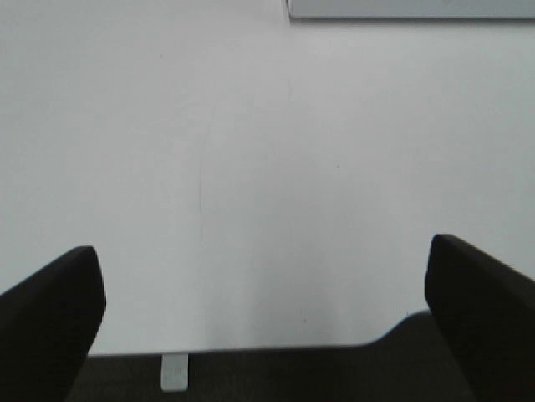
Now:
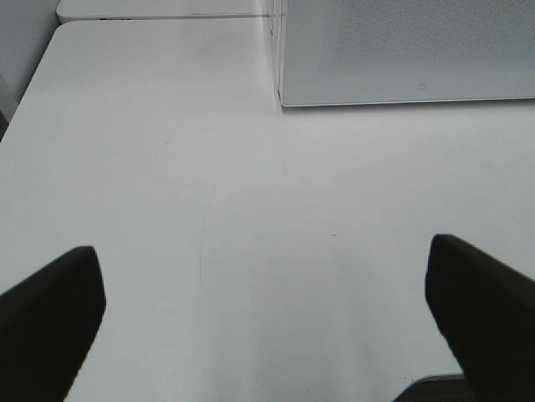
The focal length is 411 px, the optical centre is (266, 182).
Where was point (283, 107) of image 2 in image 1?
[291, 18]
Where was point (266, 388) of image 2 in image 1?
[261, 315]
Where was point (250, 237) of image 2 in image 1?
[249, 164]
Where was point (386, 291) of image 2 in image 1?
[388, 226]
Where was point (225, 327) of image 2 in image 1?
[221, 255]
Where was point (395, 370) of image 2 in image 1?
[391, 303]
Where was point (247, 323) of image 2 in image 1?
[244, 252]
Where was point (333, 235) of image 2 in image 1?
[337, 165]
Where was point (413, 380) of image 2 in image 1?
[408, 314]
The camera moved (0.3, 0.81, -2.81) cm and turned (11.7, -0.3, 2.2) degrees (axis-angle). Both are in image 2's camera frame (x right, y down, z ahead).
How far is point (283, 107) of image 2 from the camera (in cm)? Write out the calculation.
Match in image 1: (291, 18)
Lens distortion: small
Without the rotation = (291, 18) rotated by (-11.7, 0.3, -2.2) degrees = (287, 108)
Disparity in x = 287 − 283 = 4 px, too small to triangulate
Estimated depth ≈ 54.7 cm
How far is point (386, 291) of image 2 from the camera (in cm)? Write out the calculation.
Match in image 1: (388, 226)
Lens distortion: small
Without the rotation = (388, 226) rotated by (-11.7, 0.3, -2.2) degrees = (399, 309)
Disparity in y = 309 − 291 = 18 px
Pixels from centre = 309 − 182 = 127 px
Depth = (focal length × move down − pixels from centre × move ahead) ÷ disparity = (411 × 0.81 − 127 × (-2.81)) ÷ 18 = (332.91 − (-356.87)) ÷ 18 = 689.78 ÷ 18 = 38.3 cm
